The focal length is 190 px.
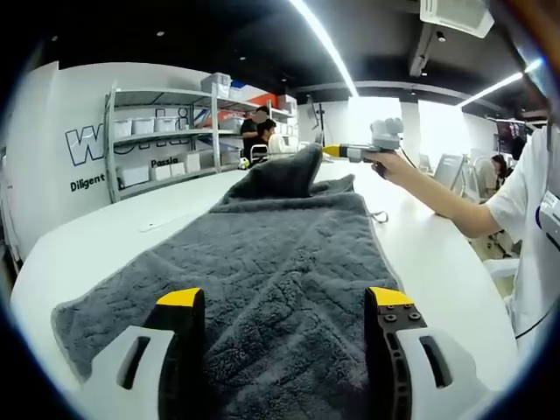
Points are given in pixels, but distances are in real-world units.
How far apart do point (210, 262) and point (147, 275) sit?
0.08 meters

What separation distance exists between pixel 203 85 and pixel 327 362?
3430 mm

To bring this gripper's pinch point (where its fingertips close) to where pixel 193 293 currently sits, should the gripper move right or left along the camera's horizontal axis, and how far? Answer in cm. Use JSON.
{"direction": "left", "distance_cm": 5.2}

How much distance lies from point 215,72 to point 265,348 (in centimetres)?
406.7

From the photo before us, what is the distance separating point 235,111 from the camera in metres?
3.47

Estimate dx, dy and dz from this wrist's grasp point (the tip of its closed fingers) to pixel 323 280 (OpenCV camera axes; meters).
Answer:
(0.041, 0.017, 0.041)

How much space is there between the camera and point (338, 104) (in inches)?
226.70

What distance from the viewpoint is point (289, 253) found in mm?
214

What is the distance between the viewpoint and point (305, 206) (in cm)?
36.7

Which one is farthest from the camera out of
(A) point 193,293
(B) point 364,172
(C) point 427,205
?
(B) point 364,172

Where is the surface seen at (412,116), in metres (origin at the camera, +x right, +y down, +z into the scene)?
(4.215, -3.016, 4.372)

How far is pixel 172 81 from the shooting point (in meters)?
2.08

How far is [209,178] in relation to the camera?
1.04 meters

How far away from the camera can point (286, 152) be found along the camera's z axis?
133.4 cm

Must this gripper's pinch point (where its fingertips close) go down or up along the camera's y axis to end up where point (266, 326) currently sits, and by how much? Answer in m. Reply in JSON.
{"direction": "down", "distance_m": 0.034}

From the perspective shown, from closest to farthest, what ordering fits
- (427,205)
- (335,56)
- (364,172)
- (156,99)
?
(427,205) < (364,172) < (156,99) < (335,56)

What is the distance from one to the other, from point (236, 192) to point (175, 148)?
2.72 m

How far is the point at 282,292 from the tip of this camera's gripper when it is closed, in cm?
3.2

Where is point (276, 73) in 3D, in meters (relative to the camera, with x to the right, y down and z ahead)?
(-0.151, -3.331, 3.671)

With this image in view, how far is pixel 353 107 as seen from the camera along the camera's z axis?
551.7cm

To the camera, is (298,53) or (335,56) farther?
(298,53)

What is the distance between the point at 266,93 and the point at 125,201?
502.9 centimetres

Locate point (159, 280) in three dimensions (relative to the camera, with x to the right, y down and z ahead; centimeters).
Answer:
(-13.6, 7.8, 16.0)

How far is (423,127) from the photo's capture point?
407.6 centimetres

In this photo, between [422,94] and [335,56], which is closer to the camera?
[335,56]

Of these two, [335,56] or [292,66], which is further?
[292,66]

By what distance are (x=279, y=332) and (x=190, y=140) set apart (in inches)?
127.11
